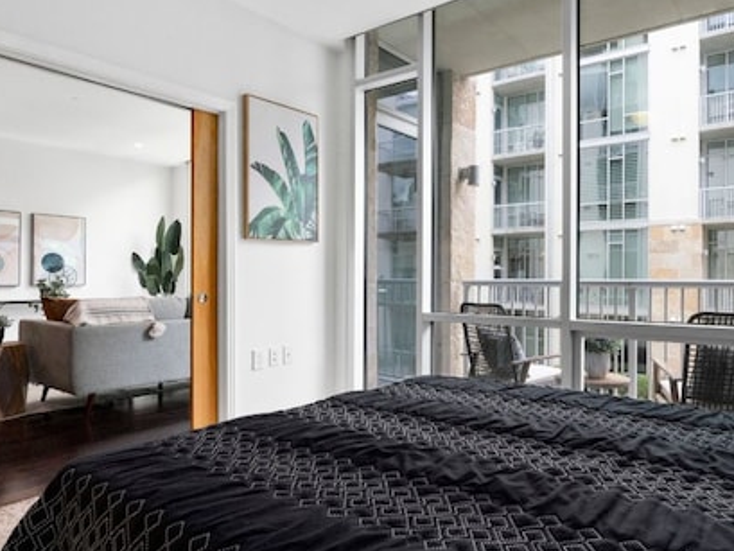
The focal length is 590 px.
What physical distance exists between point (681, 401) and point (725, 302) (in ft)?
1.81

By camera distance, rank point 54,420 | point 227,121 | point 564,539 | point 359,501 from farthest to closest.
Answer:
point 54,420 > point 227,121 > point 359,501 > point 564,539

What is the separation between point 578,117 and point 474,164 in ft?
2.44

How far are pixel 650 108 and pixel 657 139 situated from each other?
6.6 inches

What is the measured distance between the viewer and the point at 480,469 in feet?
3.92

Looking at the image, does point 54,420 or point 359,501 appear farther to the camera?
point 54,420

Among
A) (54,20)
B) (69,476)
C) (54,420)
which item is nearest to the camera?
(69,476)

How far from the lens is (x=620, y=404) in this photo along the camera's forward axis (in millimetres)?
1763

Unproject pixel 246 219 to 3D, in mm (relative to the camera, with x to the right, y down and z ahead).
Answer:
(-724, -341, 3687)

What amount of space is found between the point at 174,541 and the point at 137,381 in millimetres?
4082

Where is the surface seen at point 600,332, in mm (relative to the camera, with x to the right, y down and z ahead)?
(1264, 310, 3057)

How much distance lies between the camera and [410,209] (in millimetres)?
4020

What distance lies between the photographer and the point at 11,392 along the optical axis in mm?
4696

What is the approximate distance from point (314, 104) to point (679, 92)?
2.34 m

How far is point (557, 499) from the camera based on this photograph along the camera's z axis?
1.03 m

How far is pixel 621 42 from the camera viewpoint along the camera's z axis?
3.09 metres

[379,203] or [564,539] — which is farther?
[379,203]

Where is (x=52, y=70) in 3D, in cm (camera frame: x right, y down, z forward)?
(-150, -98, 299)

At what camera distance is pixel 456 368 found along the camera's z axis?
12.5 feet

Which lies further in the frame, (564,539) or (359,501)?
(359,501)

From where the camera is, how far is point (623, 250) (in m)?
3.05

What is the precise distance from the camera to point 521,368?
3417mm

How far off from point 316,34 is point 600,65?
1.92m
